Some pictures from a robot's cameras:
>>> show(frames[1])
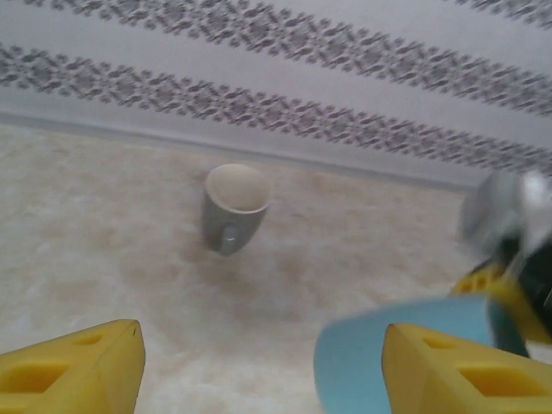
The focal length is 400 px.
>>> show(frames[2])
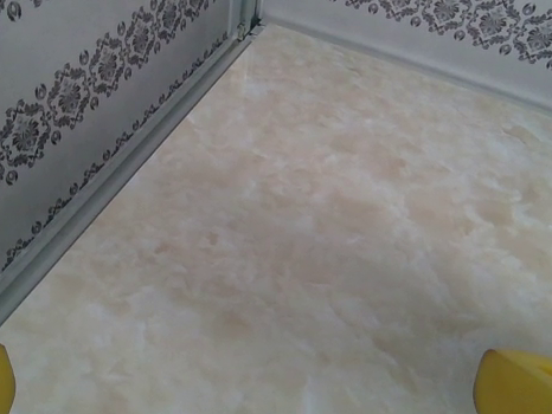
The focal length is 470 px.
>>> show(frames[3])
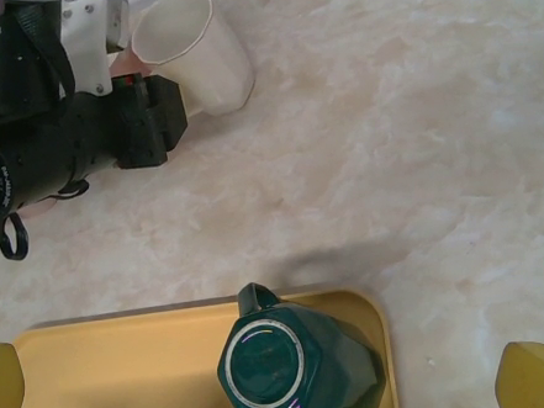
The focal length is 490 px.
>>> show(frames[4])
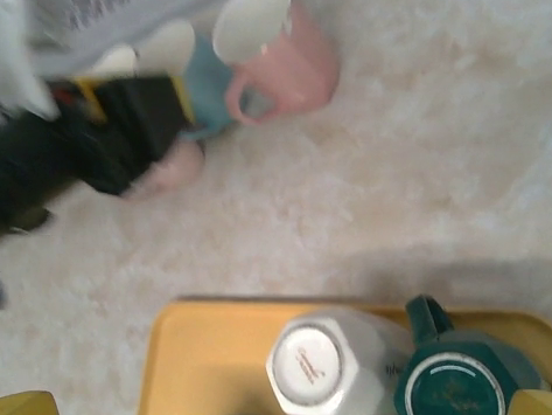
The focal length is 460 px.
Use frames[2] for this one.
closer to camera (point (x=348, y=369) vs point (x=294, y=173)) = Point (x=348, y=369).
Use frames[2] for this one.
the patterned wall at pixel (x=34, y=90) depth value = 0.38 m.
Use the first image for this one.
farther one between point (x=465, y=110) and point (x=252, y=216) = Point (x=465, y=110).
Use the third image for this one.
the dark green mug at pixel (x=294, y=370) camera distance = 0.26 m.
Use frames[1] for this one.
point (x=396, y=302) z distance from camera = 0.55 m.
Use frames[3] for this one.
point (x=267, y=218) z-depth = 0.44 m.
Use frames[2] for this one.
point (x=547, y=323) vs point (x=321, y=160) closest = Point (x=547, y=323).
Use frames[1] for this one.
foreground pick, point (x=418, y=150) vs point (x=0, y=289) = Point (x=0, y=289).
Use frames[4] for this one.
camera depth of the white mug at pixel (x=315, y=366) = 0.26 m.
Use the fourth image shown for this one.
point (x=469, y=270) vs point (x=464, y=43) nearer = Point (x=469, y=270).
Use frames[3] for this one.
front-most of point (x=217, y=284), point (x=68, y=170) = Point (x=68, y=170).
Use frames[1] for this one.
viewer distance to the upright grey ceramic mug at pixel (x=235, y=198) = 0.49 m.
